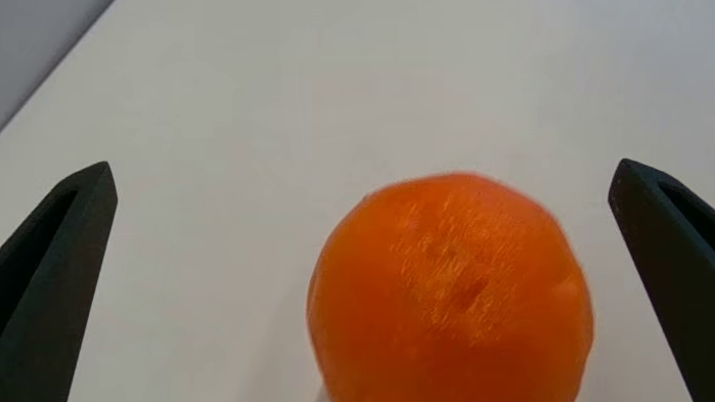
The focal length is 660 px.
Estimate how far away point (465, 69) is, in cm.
29.4
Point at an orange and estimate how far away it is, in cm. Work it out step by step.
Pixel: (450, 319)
Endpoints: (314, 350), (588, 295)
Span in the image = sqrt((588 - 314)**2 + (350 - 295)**2) = 279 px
Physical span ~ 6.7 cm
Distance = focal length * physical span / span in the image = 660 * 6.7 / 279 = 15.8 cm
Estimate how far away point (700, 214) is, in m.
0.104
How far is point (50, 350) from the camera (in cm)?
8.8
